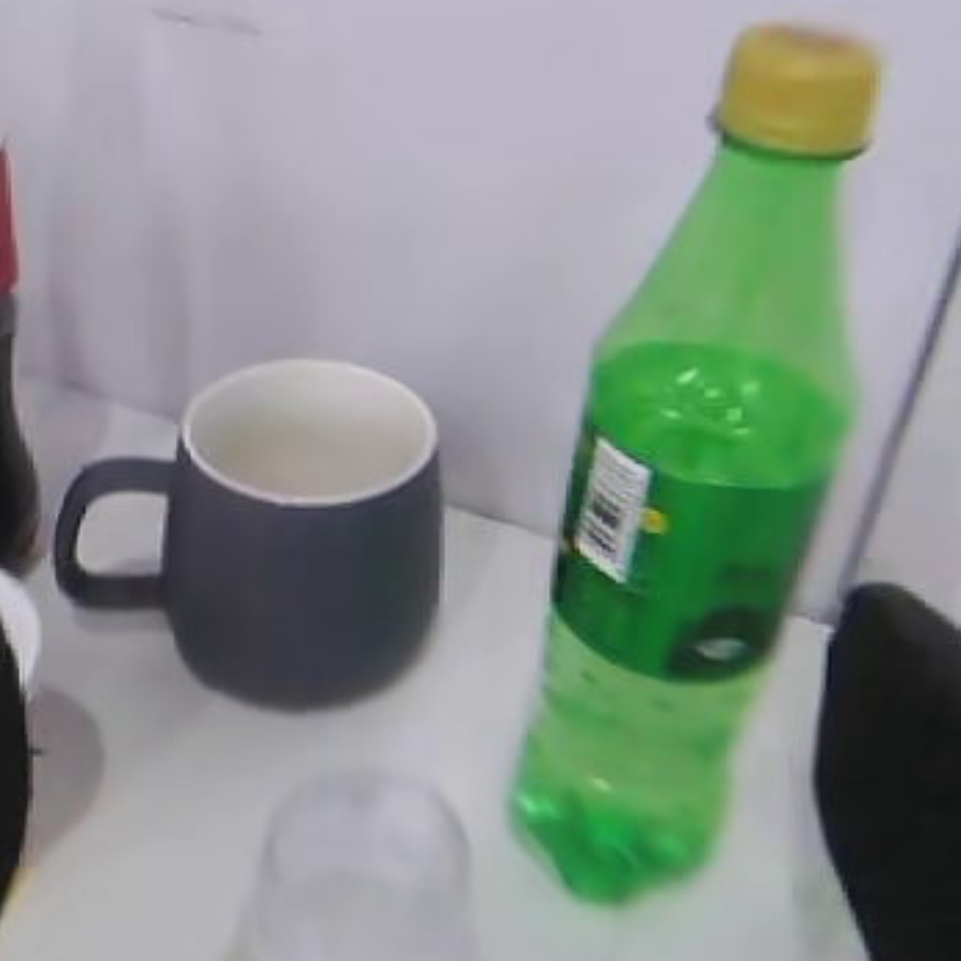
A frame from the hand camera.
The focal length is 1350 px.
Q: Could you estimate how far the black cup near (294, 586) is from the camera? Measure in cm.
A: The z-distance from the camera to the black cup near (294, 586) is 38.8cm.
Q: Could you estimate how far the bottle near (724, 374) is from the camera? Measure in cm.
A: The z-distance from the camera to the bottle near (724, 374) is 28.6cm.
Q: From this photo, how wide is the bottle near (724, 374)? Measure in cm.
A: To grasp the bottle near (724, 374), the gripper must open about 5.4cm.
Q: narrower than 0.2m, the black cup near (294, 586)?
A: Yes.
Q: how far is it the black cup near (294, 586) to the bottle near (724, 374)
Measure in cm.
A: The vector from the black cup near (294, 586) to the bottle near (724, 374) has a length of 15.6cm.
